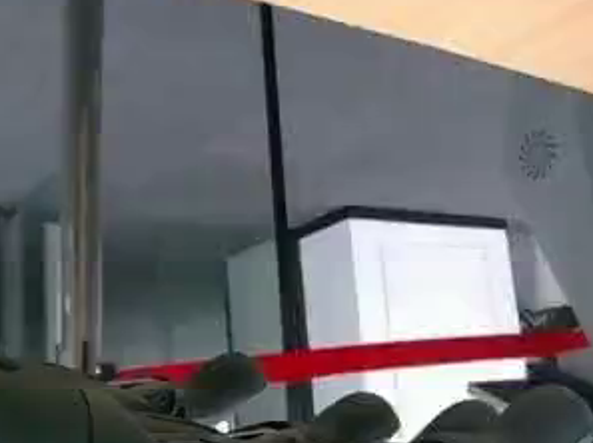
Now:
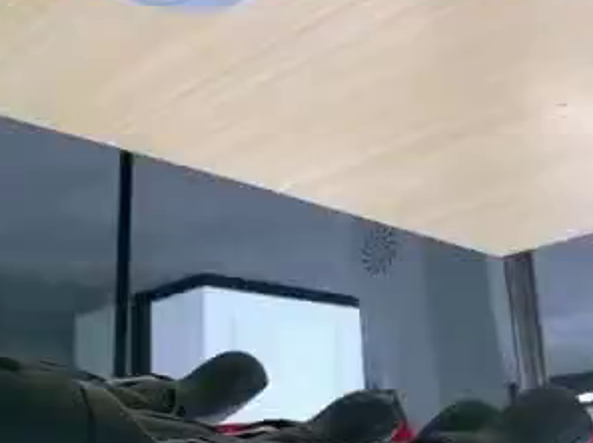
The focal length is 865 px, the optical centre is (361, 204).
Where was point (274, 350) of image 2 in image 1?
[421, 280]
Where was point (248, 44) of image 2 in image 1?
out of view
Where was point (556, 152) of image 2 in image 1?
out of view
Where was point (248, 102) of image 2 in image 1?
out of view
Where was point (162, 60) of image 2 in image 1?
out of view
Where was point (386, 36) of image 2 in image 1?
out of view
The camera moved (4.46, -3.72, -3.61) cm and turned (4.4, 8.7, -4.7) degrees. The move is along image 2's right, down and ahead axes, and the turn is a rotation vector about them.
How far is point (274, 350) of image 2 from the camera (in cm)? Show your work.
In image 1: (421, 280)
Lens distortion: small
Without the rotation = (421, 280) rotated by (-4.4, -8.7, 4.7) degrees = (280, 347)
Disparity in x = 280 − 274 = 6 px, too small to triangulate
Estimated depth ≈ 381.5 cm
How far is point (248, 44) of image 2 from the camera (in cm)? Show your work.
In image 1: out of view, so can't triangulate
Estimated depth ≈ 37.5 cm
